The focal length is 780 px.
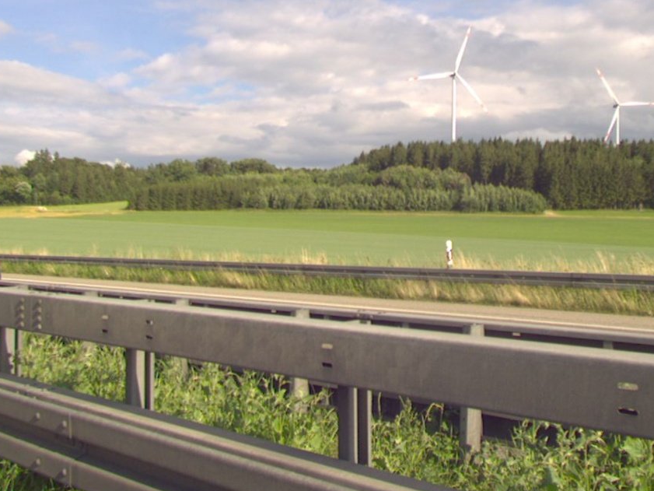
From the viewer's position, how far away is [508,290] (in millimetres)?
17231

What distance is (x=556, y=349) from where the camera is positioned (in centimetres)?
1066

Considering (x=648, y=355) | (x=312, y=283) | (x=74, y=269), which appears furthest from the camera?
(x=312, y=283)

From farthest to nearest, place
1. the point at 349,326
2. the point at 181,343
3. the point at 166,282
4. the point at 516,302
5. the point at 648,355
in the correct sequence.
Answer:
1. the point at 166,282
2. the point at 516,302
3. the point at 349,326
4. the point at 181,343
5. the point at 648,355

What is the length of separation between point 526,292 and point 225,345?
7.96 meters

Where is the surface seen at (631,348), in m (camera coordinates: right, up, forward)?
(4.21, -1.37, 10.64)

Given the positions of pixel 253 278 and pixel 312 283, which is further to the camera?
pixel 253 278

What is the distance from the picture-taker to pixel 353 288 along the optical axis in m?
20.6

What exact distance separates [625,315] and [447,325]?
4027 millimetres

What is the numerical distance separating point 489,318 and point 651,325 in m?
2.81

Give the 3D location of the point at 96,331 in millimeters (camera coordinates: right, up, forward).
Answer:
(-4027, -1454, 13815)

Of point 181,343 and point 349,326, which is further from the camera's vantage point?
point 349,326

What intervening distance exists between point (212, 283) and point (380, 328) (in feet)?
38.3

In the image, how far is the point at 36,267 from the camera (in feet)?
45.5

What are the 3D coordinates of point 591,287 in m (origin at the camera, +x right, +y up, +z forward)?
(5.52, -0.84, 16.03)

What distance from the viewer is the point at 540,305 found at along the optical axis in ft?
53.8

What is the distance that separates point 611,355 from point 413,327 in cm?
383

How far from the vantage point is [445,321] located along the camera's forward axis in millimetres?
14092

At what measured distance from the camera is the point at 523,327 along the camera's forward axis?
13.1 metres

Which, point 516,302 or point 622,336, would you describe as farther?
point 516,302

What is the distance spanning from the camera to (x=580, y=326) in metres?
13.1

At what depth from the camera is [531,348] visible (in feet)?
35.4

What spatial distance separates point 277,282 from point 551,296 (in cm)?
871
